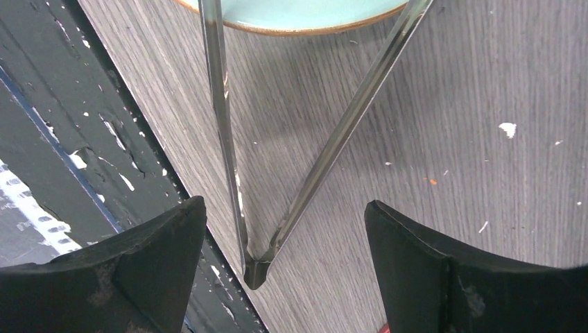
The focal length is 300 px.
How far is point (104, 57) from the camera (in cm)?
16.1
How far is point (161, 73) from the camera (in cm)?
16.2
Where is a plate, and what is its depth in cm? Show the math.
Location: (276, 17)
Opposite edges: (223, 18), (383, 18)
Size in the image = 383 − 223 = 160 px
Actual size ≈ 6.5 cm
Distance = focal length × actual size ÷ size in the image = 300 × 6.5 ÷ 160 = 12.2 cm
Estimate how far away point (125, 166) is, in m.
0.19
